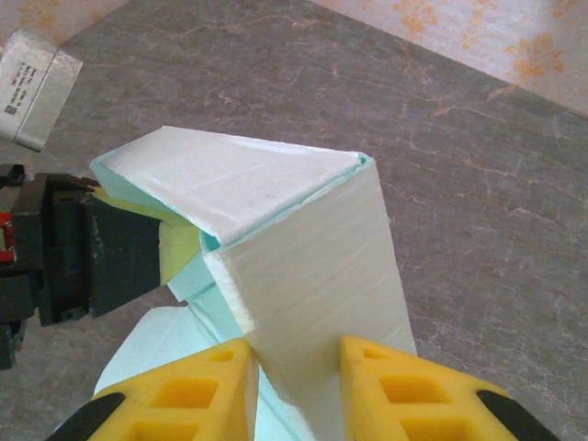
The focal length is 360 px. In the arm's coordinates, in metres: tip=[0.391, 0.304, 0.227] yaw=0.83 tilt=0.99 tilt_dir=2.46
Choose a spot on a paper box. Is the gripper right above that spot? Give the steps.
Paper box: pixel (322, 284)
Going straight down, the gripper lands at: (299, 352)
Gap right in the picture: about 0.006 m
Gap up in the picture: about 0.012 m
Picture right, in the arm's axes = (cos(yaw), sin(yaw)) = (cos(0.83), sin(0.83)) = (0.675, 0.738)
Picture up, in the arm's axes = (-sin(yaw), cos(yaw)) = (-0.738, 0.675)
Move = gap right * picture right + gap up * picture up = 0.006 * (0.675, 0.738) + 0.012 * (-0.738, 0.675) = (-0.005, 0.013) m
Goal = tip + move = (0.391, 0.304) + (-0.005, 0.013) = (0.386, 0.317) m
Distance to move = sqrt((-0.005)^2 + 0.013^2) = 0.014 m
Lined up (within 0.02 m)? 0.014 < 0.02, so yes
